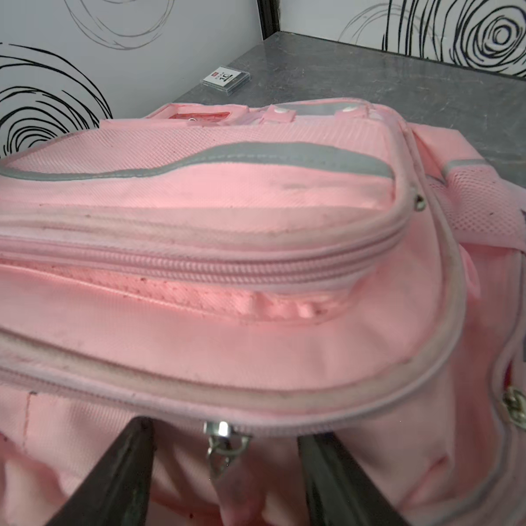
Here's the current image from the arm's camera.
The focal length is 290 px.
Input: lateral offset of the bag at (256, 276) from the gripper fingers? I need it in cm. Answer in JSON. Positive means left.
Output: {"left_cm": -1}
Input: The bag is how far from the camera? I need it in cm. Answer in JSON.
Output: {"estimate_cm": 8}
